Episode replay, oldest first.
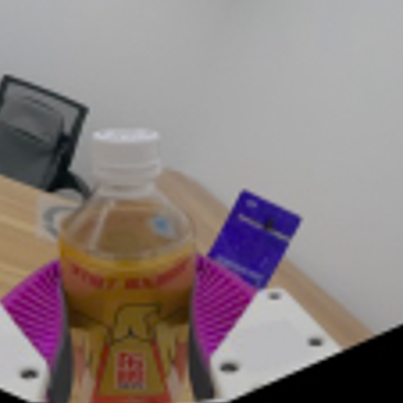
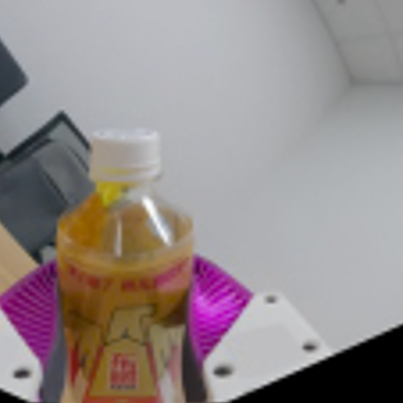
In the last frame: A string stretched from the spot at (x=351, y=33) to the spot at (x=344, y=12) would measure 16.2cm.
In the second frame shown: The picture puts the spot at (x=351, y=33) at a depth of 173.3cm.
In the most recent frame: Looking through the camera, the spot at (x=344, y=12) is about 163.0cm away.
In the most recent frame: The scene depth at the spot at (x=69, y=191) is 107.9cm.
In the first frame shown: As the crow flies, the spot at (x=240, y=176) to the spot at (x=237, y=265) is 89.3cm.
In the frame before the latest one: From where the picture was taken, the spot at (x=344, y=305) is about 82.5cm away.
